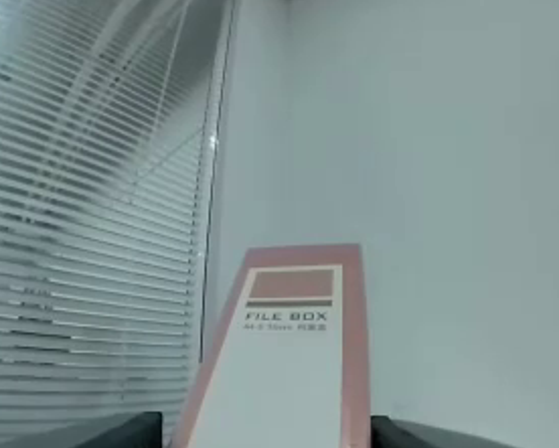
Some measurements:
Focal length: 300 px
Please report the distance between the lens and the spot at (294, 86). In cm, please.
110

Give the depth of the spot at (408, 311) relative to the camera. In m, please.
0.62

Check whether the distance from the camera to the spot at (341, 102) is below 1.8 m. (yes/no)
Yes

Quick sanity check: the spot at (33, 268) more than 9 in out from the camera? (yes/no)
Yes

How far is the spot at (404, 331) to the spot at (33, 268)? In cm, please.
73

